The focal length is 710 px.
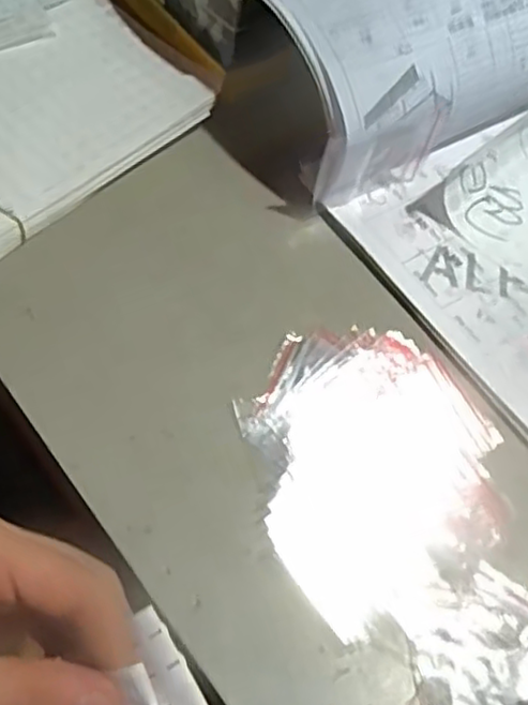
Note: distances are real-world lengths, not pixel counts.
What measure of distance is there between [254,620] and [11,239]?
0.226 metres

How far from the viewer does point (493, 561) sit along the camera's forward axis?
1.065 feet

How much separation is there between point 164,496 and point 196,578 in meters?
0.039

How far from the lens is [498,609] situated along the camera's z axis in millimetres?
315

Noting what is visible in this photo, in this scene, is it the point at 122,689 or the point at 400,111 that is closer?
the point at 122,689

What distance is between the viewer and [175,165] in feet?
1.371

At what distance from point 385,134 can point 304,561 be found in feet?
0.738

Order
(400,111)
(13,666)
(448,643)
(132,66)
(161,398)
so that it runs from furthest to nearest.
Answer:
(132,66) > (400,111) > (161,398) > (448,643) > (13,666)

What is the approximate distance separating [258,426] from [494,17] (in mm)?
261

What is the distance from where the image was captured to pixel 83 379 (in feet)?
1.118

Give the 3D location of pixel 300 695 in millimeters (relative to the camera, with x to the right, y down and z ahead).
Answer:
(12, 136, 286)

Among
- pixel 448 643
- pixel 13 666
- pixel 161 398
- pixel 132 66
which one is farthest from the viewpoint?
pixel 132 66

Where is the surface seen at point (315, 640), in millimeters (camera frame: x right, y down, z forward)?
(19, 117, 294)

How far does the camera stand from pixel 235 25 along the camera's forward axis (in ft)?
1.321

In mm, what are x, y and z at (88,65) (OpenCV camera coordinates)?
(-111, -178, 430)

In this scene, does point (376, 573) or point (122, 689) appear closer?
point (122, 689)

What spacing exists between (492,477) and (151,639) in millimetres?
178

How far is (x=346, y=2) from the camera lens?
0.387m

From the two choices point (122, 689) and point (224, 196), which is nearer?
point (122, 689)

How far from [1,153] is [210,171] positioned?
4.77 inches

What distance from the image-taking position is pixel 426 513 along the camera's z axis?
1.081 ft

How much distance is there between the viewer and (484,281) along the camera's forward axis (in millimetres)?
405

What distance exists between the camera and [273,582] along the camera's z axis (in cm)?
30.0
